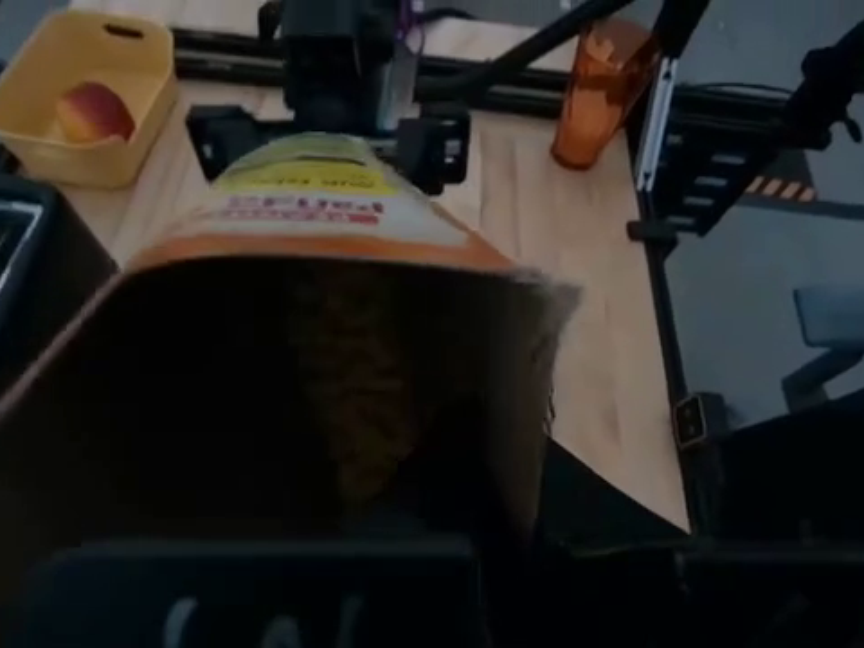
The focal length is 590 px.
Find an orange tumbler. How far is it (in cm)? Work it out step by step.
Location: (616, 53)
Endpoints: (569, 84), (632, 105)
Apparent size = √((632 - 569)² + (105 - 84)²) = 66 px
Physical size ≈ 7.5 cm
Distance from the camera = focal length · physical size / apparent size = 590 · 7.5 / 66 = 67.0 cm
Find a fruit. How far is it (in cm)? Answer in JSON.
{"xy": [92, 110], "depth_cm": 60.4}
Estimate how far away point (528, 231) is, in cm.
67.4
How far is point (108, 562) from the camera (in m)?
0.034
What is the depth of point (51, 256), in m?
0.445
